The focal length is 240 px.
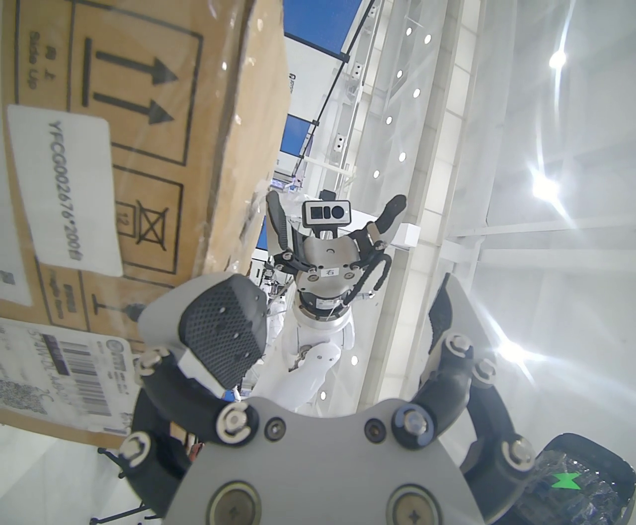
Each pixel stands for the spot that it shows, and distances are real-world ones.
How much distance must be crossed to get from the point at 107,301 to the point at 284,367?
29.7 centimetres

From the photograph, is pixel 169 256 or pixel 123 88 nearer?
pixel 123 88

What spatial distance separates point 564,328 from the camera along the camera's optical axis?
3060mm

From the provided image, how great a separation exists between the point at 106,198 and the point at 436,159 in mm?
5783

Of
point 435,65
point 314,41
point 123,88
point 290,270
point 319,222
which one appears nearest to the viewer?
point 123,88

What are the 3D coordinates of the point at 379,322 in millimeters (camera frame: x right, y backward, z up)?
(1328, -5781, -1470)

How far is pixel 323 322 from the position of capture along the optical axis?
297mm

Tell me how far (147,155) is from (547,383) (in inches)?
189.01

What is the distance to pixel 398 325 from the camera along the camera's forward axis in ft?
17.625

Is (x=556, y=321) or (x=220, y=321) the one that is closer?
(x=220, y=321)

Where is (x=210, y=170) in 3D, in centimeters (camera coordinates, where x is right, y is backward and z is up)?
(-3.4, -6.9, 2.7)

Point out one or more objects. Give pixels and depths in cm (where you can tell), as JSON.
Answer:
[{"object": "white rectangular label", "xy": [64, 190], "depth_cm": 6.7}, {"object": "barcode sticker", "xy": [64, 368]}]

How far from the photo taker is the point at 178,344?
77mm

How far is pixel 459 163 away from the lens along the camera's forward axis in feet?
16.404

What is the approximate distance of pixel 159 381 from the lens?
68mm

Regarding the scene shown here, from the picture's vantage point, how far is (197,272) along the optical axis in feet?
0.292

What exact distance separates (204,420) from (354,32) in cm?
309.8

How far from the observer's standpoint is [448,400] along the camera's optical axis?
0.061 meters
